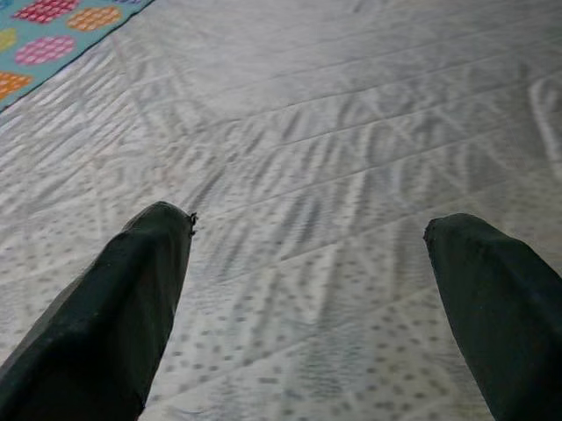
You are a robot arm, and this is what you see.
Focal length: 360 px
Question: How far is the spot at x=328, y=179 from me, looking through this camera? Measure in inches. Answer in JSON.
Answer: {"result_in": 21.1}

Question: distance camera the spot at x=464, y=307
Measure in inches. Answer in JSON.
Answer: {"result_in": 3.3}

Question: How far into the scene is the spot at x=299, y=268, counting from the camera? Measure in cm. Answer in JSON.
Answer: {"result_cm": 44.2}

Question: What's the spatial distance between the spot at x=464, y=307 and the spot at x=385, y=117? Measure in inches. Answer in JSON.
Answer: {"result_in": 23.1}

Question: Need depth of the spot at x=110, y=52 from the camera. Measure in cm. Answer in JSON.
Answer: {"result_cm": 80.1}

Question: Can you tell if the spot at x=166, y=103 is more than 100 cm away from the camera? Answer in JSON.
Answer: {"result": false}

